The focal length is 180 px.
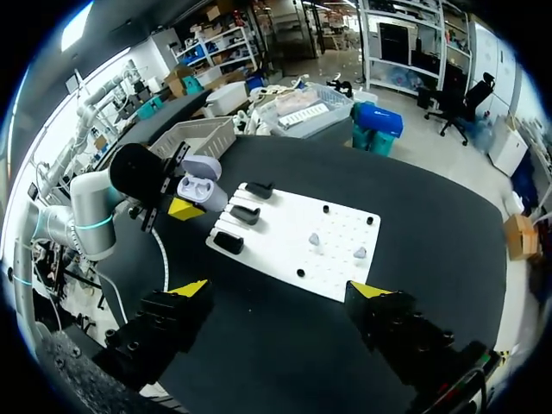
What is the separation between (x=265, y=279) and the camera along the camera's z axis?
287 mm

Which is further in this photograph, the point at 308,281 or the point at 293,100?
the point at 293,100

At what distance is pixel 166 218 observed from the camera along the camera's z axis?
42.0 centimetres

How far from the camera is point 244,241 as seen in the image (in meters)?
0.324

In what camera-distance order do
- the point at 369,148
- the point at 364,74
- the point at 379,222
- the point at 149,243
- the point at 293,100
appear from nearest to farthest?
the point at 379,222 < the point at 149,243 < the point at 293,100 < the point at 369,148 < the point at 364,74

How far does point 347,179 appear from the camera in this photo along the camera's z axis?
35.2 cm

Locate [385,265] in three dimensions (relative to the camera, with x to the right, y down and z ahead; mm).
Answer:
(172, 79, 251)

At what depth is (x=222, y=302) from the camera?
281 millimetres

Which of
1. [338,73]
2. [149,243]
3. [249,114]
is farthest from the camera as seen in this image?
[338,73]

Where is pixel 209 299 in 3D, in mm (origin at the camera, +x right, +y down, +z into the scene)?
(-41, 49, 93)

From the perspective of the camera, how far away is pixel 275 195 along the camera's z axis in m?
0.360

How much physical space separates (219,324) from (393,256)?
1.034ft

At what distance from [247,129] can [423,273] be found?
99.2 cm

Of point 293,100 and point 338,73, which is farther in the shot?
point 338,73

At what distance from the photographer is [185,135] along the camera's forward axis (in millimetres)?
641

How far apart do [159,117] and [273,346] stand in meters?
1.721

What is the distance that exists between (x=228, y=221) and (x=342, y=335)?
0.292 m

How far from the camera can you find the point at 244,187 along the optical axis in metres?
0.390

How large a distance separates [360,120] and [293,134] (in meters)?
0.759

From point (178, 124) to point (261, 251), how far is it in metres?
0.653

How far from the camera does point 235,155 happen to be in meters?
0.481

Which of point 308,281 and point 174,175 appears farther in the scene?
point 308,281

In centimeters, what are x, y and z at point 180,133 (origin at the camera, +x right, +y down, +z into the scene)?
(-41.6, -35.2, 62.7)
